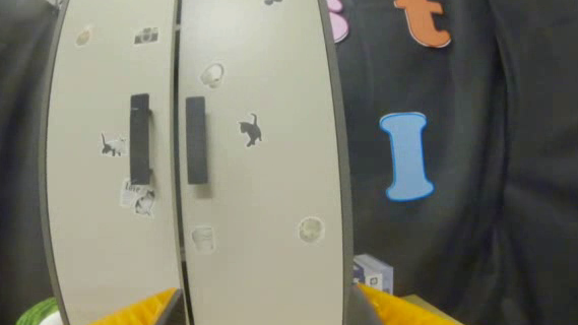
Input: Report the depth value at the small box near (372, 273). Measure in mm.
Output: 603
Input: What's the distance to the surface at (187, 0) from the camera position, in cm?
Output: 51.8
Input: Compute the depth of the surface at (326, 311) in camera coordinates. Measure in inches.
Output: 19.8
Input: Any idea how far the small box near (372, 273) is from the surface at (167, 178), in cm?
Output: 44.0
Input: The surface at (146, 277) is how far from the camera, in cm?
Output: 45.7
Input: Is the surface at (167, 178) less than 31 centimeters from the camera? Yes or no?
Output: No.
